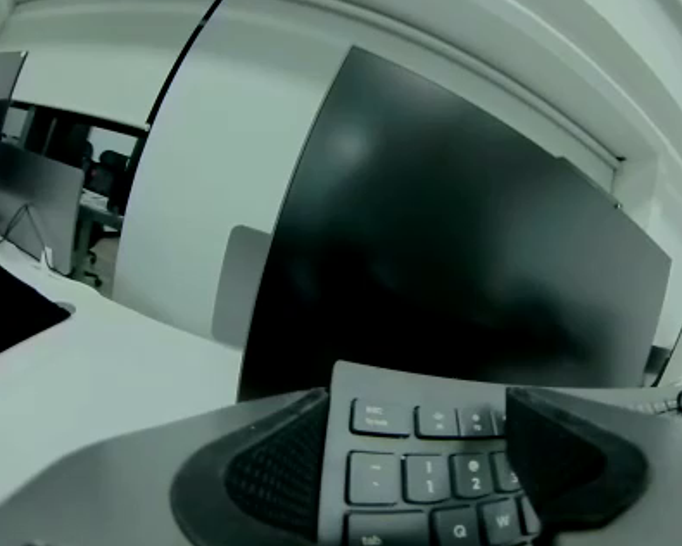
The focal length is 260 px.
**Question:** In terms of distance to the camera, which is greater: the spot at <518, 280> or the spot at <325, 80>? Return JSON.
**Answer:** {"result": "spot at <325, 80>"}

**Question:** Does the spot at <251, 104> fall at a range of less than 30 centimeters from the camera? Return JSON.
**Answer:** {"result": false}

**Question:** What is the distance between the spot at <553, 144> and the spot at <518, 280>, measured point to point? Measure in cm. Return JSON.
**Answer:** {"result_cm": 96.9}

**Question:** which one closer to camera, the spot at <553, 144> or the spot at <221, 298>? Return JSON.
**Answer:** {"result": "spot at <221, 298>"}

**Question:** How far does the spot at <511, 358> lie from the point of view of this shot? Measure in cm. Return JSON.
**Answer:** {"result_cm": 19.4}

